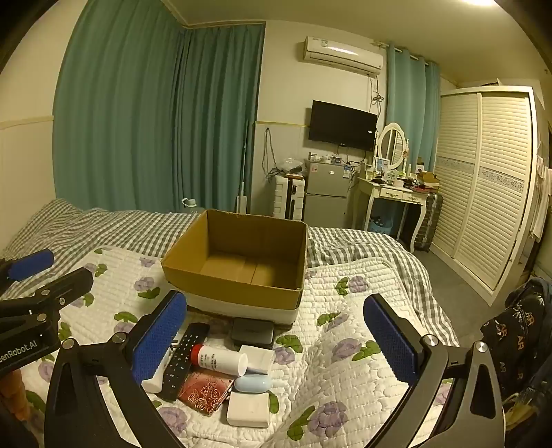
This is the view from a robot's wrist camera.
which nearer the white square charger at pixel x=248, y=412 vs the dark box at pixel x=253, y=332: white square charger
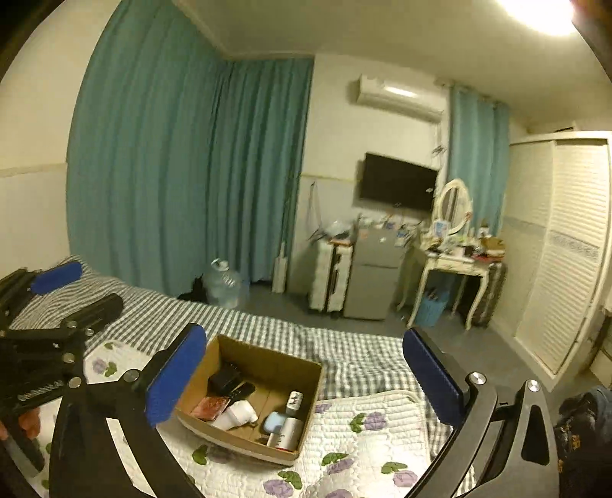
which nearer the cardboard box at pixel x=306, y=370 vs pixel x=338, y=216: cardboard box at pixel x=306, y=370
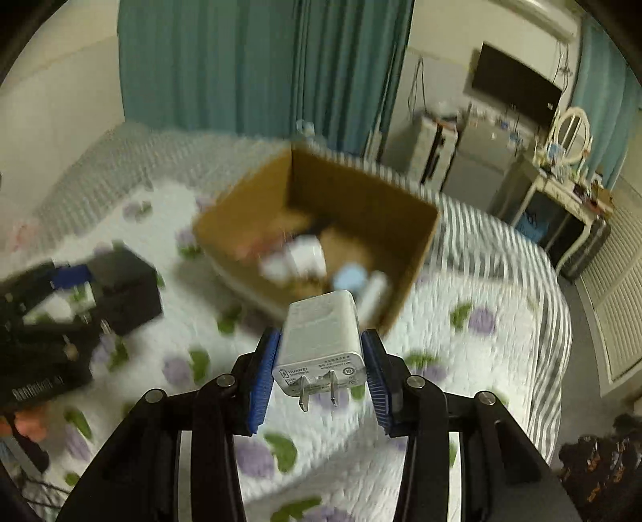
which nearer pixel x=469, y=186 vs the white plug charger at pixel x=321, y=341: white plug charger at pixel x=321, y=341
